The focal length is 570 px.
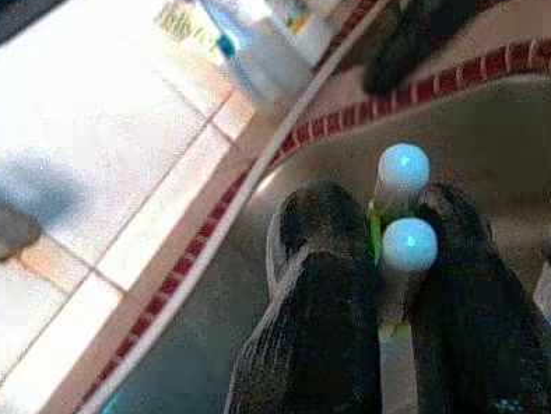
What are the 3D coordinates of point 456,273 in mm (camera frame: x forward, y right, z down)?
(71, 23, 9)

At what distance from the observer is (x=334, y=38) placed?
62.5 cm

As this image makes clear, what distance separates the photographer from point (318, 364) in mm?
62

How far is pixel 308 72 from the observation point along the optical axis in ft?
1.801

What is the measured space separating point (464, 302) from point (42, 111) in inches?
19.84

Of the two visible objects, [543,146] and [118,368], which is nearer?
[543,146]

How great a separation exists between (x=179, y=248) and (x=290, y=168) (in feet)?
0.393

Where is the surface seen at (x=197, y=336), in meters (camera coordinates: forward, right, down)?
(0.461, -0.060, 0.102)

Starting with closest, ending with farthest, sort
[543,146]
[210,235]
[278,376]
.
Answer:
[278,376] < [543,146] < [210,235]

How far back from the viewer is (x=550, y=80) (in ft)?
1.012

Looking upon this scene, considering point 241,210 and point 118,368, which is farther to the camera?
point 241,210

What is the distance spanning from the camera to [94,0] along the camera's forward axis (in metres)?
0.545

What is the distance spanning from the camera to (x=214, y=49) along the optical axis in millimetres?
520

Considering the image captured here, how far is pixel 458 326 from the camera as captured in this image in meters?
0.064

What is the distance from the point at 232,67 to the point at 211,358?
0.257 metres

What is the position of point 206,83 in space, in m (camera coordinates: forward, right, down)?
(0.606, -0.072, -0.131)

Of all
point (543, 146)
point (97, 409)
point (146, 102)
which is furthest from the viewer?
point (146, 102)

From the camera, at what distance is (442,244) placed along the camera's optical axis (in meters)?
0.079

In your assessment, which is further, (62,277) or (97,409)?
(62,277)

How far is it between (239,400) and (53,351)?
0.471 metres

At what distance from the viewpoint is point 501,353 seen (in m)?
0.060

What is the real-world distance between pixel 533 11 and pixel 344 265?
1.121 ft

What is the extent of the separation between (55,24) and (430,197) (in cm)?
51.0
